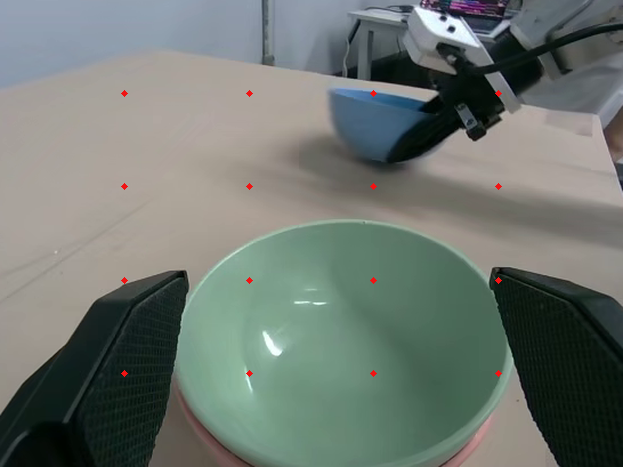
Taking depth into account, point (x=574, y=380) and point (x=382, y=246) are 18.0 cm apart.
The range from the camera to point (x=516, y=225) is 39.8 cm.
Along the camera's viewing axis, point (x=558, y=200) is 44.5 cm out.
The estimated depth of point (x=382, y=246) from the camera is 25.2 cm.
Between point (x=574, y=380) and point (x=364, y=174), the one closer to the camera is point (x=574, y=380).
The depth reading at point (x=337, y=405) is 22.0 cm.
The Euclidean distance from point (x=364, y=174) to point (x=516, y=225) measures 15.8 cm.
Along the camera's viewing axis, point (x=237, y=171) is 48.1 cm out.
